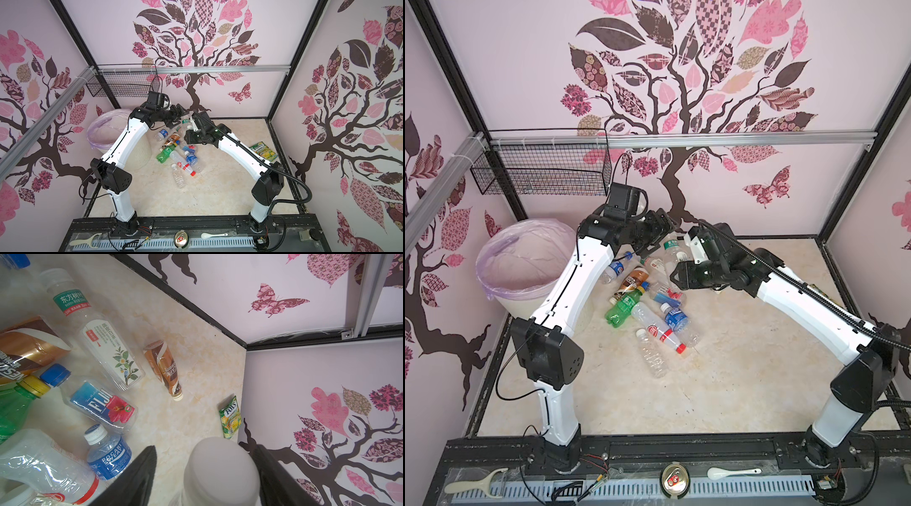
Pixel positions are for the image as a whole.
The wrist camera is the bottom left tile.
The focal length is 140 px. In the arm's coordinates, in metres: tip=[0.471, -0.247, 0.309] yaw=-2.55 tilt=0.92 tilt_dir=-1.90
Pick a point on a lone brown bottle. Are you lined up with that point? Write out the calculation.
Lone brown bottle: at (168, 369)
Where the gripper would land, going straight down: (202, 455)
Gap right in the picture: about 0.123 m (measured in the arm's xy plane; from this camera angle, the point appears left of the landing spot)
Gap up in the picture: about 0.069 m
Picture right, in the arm's axes = (cos(yaw), sin(yaw)) = (cos(-2.55), sin(-2.55)) = (-0.830, -0.558)
Picture up, in the arm's axes = (-sin(yaw), cos(yaw)) = (0.558, -0.830)
Move = gap right * picture right + gap up * picture up = 0.123 * (-0.830, -0.558) + 0.069 * (0.558, -0.830) = (-0.064, -0.126) m
Target = tip + move = (0.471, -0.247) + (-0.064, -0.126) = (0.407, -0.373) m
Length of the move = sqrt((-0.064)^2 + (-0.126)^2) = 0.141 m
Lined up (within 0.02 m)? 0.141 >= 0.02, so no
